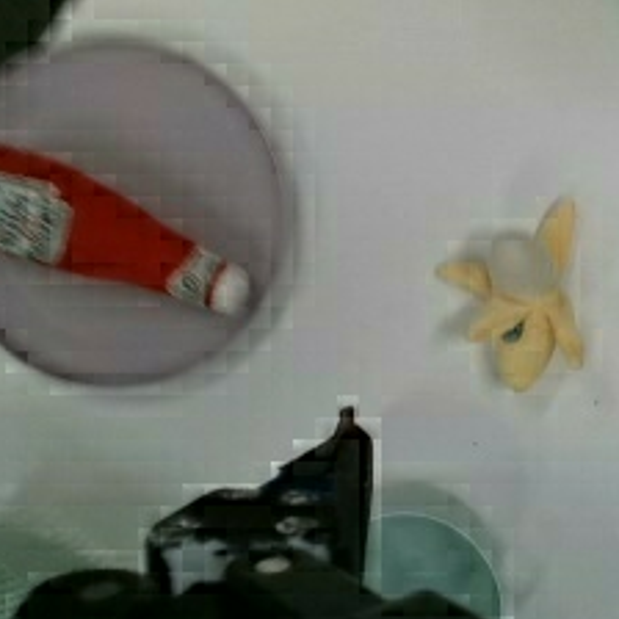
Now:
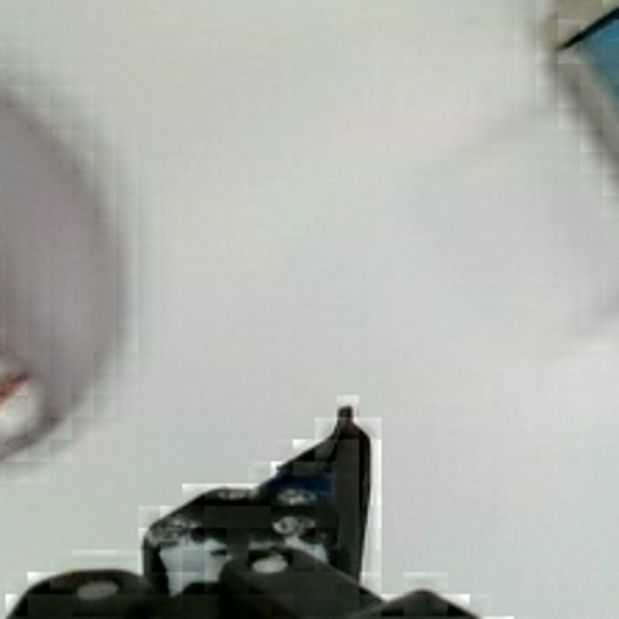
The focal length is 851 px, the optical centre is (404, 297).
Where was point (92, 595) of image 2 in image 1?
on the gripper
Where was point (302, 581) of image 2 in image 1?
on the gripper
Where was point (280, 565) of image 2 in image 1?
on the gripper
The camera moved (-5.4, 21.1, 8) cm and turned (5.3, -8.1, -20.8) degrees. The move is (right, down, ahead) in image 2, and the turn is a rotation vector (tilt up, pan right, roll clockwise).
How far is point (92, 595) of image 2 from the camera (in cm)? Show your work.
In image 1: it moves with the camera, so can't triangulate
Depth ~ 9.2 cm
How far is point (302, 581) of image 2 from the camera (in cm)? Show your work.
In image 1: it moves with the camera, so can't triangulate
Depth ~ 9.6 cm
